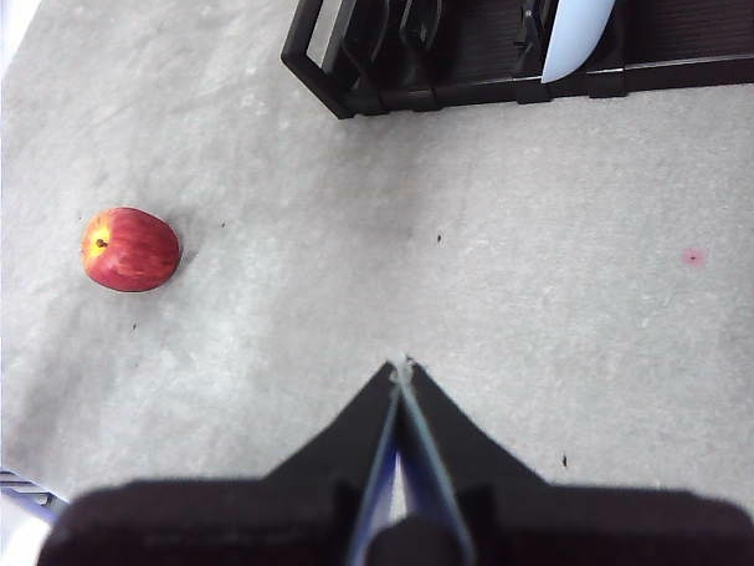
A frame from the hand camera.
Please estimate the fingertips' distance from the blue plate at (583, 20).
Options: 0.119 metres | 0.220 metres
0.220 metres
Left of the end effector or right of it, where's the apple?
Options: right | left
left
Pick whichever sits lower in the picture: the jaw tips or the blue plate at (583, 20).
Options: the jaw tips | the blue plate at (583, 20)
the jaw tips
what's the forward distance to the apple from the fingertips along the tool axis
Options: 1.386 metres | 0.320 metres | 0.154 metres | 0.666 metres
0.320 metres
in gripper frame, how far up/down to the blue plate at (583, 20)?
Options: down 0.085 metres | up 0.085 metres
up 0.085 metres
